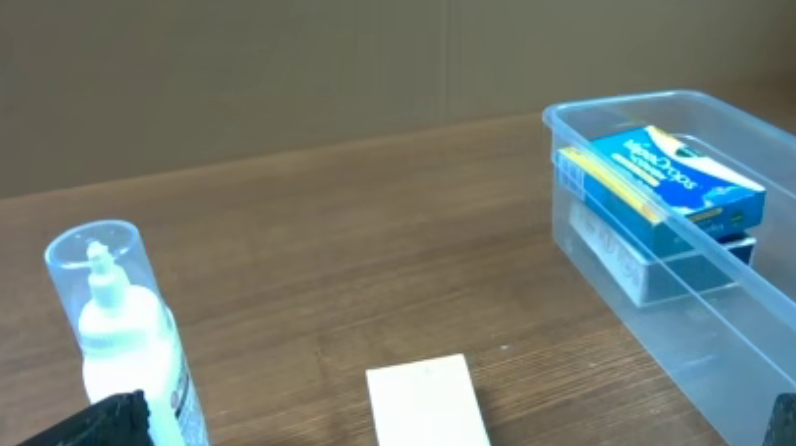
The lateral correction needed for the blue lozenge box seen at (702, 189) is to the right.
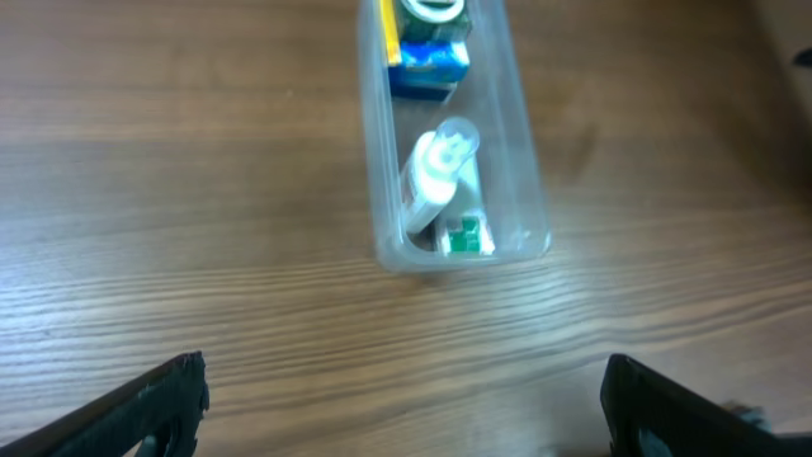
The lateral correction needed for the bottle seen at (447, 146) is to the right.
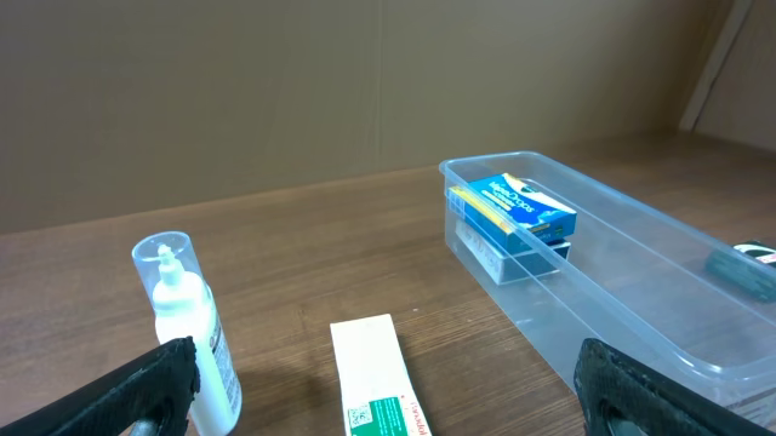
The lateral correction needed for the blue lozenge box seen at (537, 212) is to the right.
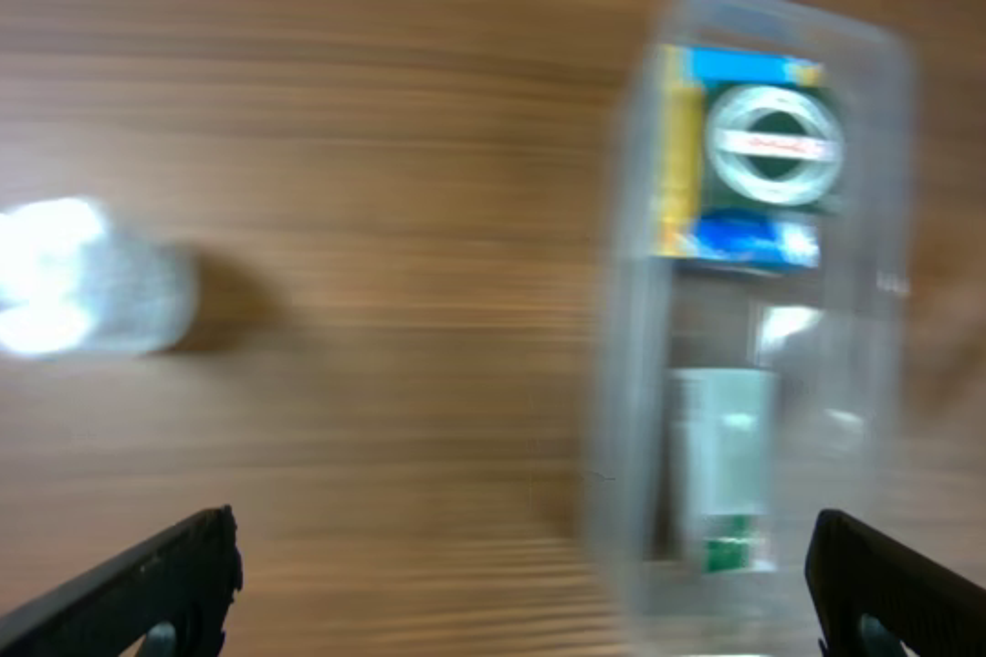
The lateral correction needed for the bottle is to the left.
